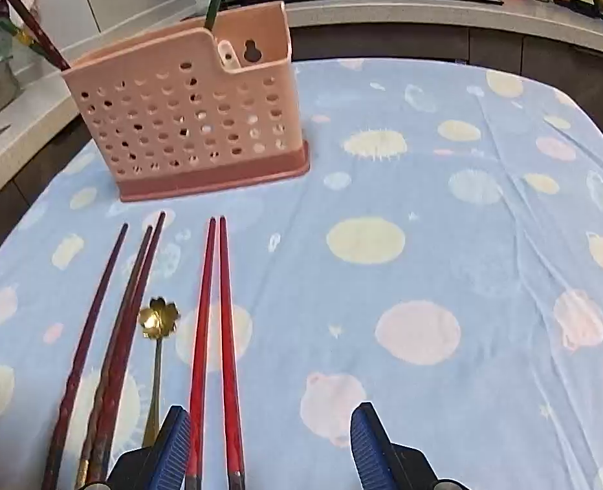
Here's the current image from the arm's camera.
Depth estimate for the spot at [149, 24], please.
roughly 97.4 cm

Can you estimate how far the spot at [330, 365] is from the spot at [534, 399]?
roughly 11.5 cm

For this image, determine the depth of the spot at [534, 399].
roughly 17.5 cm

What distance is the spot at [578, 151] from the camera at?
roughly 34.7 cm

What distance is the spot at [53, 210] from the camera at?
roughly 37.9 cm

Could you estimate how far the spot at [330, 365] is from the camera?
roughly 20.9 cm

